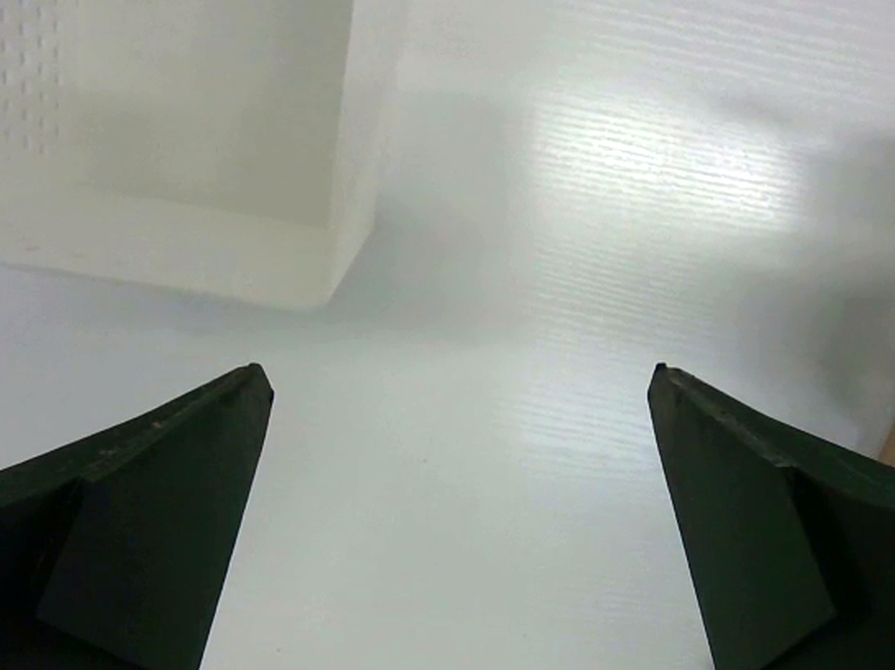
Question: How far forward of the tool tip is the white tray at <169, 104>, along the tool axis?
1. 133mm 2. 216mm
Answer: 1

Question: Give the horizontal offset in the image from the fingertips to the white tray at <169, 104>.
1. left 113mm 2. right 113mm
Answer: 1

